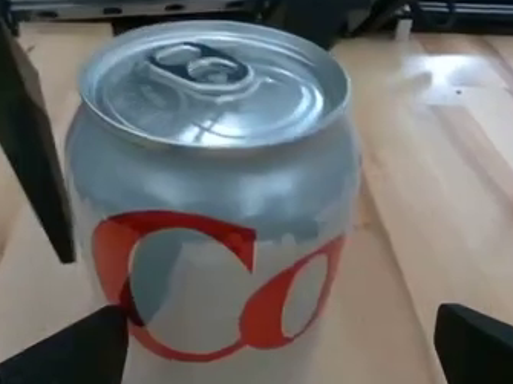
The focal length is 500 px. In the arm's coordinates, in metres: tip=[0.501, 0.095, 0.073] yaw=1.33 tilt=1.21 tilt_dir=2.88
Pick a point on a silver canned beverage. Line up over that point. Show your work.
Silver canned beverage: at (212, 162)
Going straight down, the gripper lands at: (289, 320)
Error right in the image: about -0.018 m
Error up in the image: about 0.006 m
Image right, in the arm's axes = (cos(yaw), sin(yaw)) = (cos(1.33), sin(1.33)) = (0.238, 0.971)
Image up, in the arm's axes = (-sin(yaw), cos(yaw)) = (-0.971, 0.238)
Move = error right * image right + error up * image up = -0.018 * (0.238, 0.971) + 0.006 * (-0.971, 0.238) = (-0.010, -0.016) m
Goal = tip + move = (0.501, 0.095) + (-0.010, -0.016) = (0.491, 0.079) m
Length of the move = sqrt((-0.010)^2 + (-0.016)^2) = 0.019 m
Already lined up (within 0.02 m)? 0.019 < 0.02, so yes
